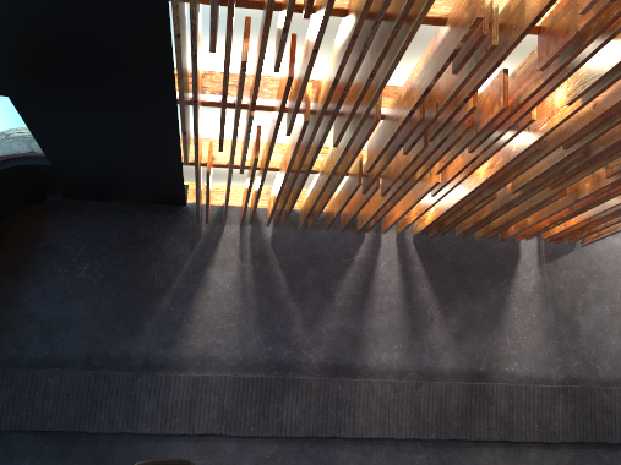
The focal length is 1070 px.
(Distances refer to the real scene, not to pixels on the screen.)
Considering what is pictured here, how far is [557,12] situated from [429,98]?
1357mm

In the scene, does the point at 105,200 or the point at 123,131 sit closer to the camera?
the point at 123,131

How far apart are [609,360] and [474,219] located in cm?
193

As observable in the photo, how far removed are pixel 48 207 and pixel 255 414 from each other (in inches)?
92.5

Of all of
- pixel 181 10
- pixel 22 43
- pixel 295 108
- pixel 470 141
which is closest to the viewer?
pixel 181 10

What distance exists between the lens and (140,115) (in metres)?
6.10

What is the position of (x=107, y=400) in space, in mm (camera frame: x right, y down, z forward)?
(-1544, 1257, 8897)

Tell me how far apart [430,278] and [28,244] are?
3.27 m

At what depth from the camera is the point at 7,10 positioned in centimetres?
447

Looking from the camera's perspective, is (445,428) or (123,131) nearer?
(123,131)

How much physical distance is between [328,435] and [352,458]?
0.86ft

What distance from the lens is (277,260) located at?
9.19m

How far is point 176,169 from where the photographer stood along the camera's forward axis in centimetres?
753

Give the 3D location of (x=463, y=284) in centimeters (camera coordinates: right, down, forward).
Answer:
(131, 44, 930)

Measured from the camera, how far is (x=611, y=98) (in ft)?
16.1

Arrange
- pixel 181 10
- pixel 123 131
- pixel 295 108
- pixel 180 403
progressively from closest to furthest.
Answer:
pixel 181 10, pixel 295 108, pixel 123 131, pixel 180 403

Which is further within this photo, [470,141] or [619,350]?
[619,350]

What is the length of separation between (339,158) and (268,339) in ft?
10.0

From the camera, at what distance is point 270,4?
3.87 metres

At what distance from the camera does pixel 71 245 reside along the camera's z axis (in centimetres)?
905

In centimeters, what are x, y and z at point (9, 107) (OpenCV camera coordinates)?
(-222, -94, 820)

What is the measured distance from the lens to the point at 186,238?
9.15 metres

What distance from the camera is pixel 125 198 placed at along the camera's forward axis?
8937 millimetres
